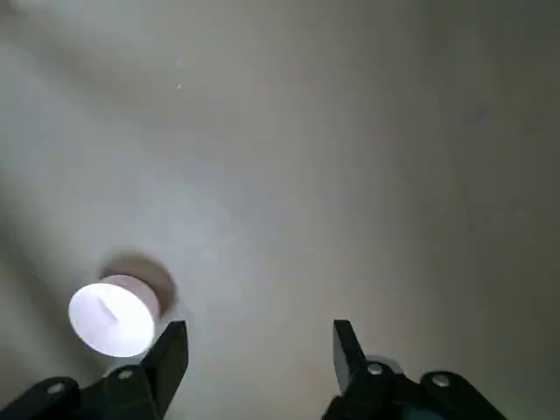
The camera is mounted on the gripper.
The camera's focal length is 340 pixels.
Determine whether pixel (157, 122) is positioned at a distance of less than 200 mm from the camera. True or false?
false
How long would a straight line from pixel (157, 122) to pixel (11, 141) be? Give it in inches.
8.0 in
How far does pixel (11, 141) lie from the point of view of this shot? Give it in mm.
435 mm
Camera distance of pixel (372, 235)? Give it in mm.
428 mm
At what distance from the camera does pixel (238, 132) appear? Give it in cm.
40.2 cm
